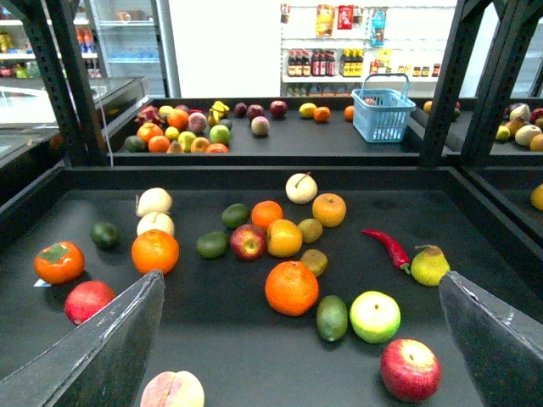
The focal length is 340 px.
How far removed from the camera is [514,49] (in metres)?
0.849

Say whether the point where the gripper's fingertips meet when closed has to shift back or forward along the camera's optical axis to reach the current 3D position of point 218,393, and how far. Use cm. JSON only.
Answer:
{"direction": "forward", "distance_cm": 40.5}

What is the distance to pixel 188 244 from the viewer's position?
32.09 inches

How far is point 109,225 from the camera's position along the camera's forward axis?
0.795 metres

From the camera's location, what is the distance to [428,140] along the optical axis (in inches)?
40.21

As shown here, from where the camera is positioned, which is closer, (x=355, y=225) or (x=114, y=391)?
(x=114, y=391)

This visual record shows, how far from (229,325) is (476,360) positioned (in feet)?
1.871

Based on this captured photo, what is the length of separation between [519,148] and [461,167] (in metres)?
0.585

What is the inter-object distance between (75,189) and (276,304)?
790 mm

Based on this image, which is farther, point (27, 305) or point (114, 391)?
point (27, 305)

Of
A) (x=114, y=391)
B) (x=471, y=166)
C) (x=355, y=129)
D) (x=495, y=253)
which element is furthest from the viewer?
(x=355, y=129)

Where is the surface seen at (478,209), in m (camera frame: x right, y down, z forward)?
(0.536, 0.006, 0.866)

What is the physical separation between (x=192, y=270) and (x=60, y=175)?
0.582 m

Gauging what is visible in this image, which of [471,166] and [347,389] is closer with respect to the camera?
[347,389]

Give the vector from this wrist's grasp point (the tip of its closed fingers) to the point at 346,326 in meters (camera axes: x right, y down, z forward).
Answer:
(0.121, 0.182, 0.480)

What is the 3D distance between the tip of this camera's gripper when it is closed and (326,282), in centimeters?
62.6

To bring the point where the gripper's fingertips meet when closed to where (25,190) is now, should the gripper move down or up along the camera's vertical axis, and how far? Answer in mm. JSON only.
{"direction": "up", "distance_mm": 69}

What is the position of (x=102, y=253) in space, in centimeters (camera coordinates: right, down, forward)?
(-39.5, 10.8, 78.4)

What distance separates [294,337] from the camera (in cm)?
58.9

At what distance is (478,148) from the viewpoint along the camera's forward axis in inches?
40.01

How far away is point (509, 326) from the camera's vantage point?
73 mm

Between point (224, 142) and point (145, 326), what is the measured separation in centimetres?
136.0

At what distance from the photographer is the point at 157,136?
1.272m

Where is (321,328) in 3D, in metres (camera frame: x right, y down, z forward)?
(0.085, 0.207, 0.577)

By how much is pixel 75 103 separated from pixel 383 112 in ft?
3.619

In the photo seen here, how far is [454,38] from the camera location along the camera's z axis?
858 mm

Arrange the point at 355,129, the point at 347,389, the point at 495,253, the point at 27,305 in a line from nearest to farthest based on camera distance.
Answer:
the point at 347,389 < the point at 27,305 < the point at 495,253 < the point at 355,129
